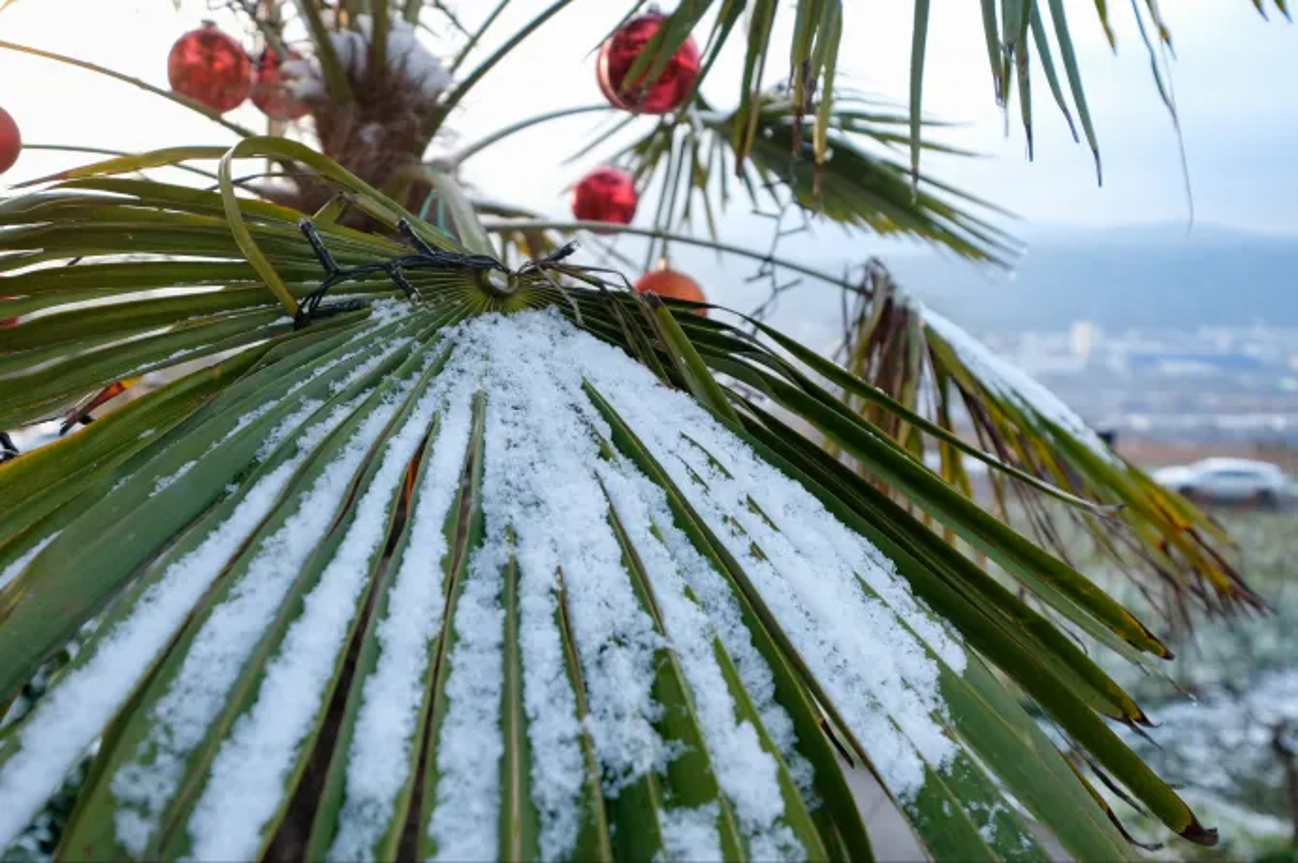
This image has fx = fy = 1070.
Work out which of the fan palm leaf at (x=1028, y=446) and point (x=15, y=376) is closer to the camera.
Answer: point (x=15, y=376)
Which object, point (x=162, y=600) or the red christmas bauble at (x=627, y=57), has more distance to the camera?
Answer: red christmas bauble at (x=627, y=57)
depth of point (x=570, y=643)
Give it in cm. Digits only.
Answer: 36.1
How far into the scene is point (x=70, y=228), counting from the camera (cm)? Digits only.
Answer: 45.8
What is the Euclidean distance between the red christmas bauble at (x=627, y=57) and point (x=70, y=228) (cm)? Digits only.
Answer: 56.5
